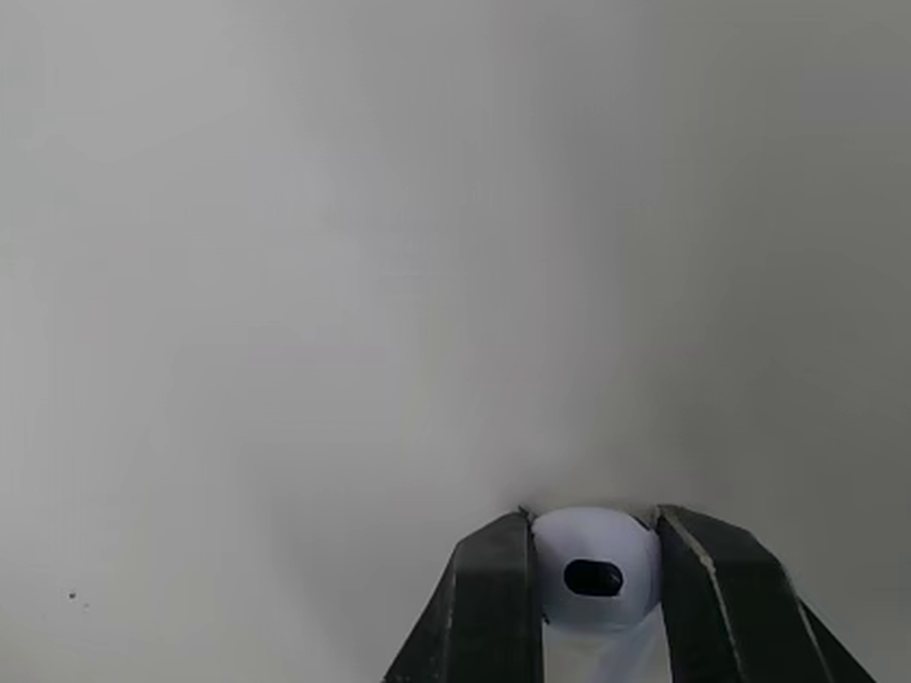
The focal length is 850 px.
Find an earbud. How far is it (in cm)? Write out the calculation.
Position in the image: (599, 558)
Edge pixels: (596, 508), (596, 632)
Apparent size = 632 - 508 = 124 px
Physical size: about 1.4 cm
Distance = focal length * physical size / apparent size = 850 * 1.4 / 124 = 9.6 cm
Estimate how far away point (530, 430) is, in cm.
9.9
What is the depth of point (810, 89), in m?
0.080
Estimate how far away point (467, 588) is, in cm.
7.7
